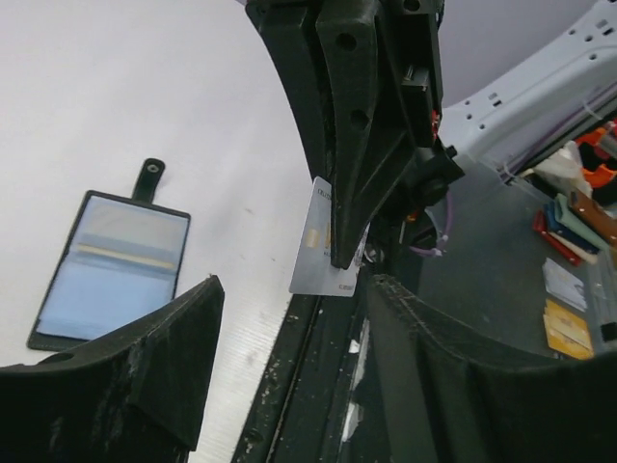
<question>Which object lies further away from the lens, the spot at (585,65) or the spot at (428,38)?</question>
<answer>The spot at (585,65).</answer>
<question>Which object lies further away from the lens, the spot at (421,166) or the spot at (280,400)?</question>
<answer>The spot at (421,166).</answer>
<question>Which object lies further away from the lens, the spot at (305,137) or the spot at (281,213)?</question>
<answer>The spot at (281,213).</answer>
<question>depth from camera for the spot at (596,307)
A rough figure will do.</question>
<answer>675 millimeters.</answer>
